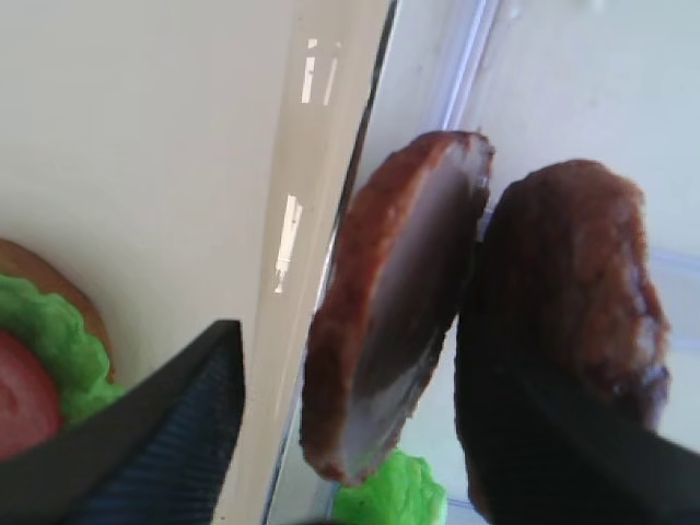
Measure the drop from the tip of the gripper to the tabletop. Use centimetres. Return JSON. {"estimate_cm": 6.7}
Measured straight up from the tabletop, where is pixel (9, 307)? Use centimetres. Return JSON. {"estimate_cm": 2.1}
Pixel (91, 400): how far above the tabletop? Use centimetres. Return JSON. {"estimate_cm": 2.1}
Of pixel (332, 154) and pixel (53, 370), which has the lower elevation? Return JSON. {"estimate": "pixel (332, 154)"}
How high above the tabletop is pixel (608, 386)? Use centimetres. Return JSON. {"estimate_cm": 9.5}
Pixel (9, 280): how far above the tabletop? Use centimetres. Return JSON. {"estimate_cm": 2.1}
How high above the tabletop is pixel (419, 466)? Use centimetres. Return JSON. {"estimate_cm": 2.2}
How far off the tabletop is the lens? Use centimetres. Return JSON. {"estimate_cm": 17.0}
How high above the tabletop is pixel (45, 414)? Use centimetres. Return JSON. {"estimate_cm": 2.8}
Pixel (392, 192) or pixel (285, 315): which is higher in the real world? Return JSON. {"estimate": "pixel (392, 192)"}
